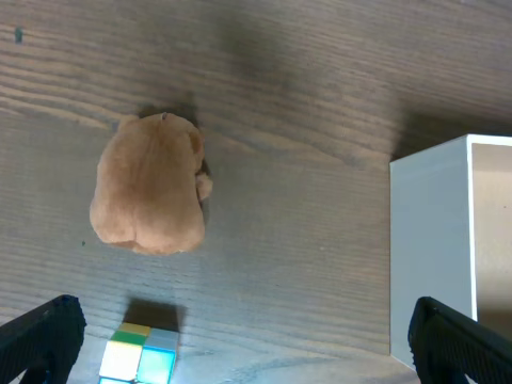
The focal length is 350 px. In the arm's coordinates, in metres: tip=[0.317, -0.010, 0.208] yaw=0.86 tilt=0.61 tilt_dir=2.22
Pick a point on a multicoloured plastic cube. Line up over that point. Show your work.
Multicoloured plastic cube: at (140, 353)
Spot straight below the gripper: (204, 263)
Gap right in the picture ≈ -0.047 m
Gap up in the picture ≈ -0.062 m
Picture right, in the arm's axes = (cos(yaw), sin(yaw)) = (cos(0.86), sin(0.86)) = (0.652, 0.758)
Picture up, in the arm's axes = (-sin(yaw), cos(yaw)) = (-0.758, 0.652)
Move = gap right × picture right + gap up × picture up = -0.047 × (0.652, 0.758) + (-0.062) × (-0.758, 0.652) = (0.016, -0.076) m
New position = tip + move = (0.317, -0.010) + (0.016, -0.076) = (0.333, -0.086) m
Length of the move = √(0.016² + (-0.076)²) = 0.078 m
Lined up before moving (within 0.02 m)? 0.078 ≥ 0.02, so no
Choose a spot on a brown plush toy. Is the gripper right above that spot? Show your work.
Brown plush toy: at (155, 186)
Spot straight below the gripper: (204, 263)
Gap right in the picture ≈ -0.038 m
Gap up in the picture ≈ 0.056 m
Picture right, in the arm's axes = (cos(yaw), sin(yaw)) = (cos(0.86), sin(0.86)) = (0.652, 0.758)
Picture up, in the arm's axes = (-sin(yaw), cos(yaw)) = (-0.758, 0.652)
Move = gap right × picture right + gap up × picture up = -0.038 × (0.652, 0.758) + 0.056 × (-0.758, 0.652) = (-0.067, 0.008) m
New position = tip + move = (0.317, -0.010) + (-0.067, 0.008) = (0.250, -0.002) m
Length of the move = √((-0.067)² + 0.008²) = 0.067 m
Lined up (within 0.02 m)? 0.067 ≥ 0.02, so no
